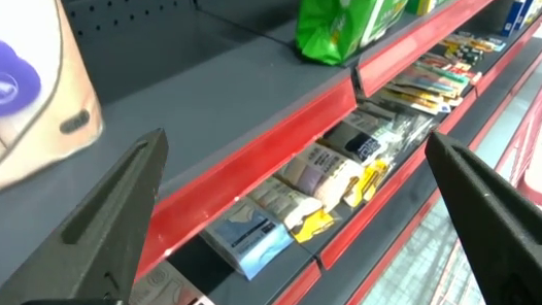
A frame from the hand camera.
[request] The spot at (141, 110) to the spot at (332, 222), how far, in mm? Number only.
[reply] 525
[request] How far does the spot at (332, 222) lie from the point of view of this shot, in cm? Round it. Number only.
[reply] 75
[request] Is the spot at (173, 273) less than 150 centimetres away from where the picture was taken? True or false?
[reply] true
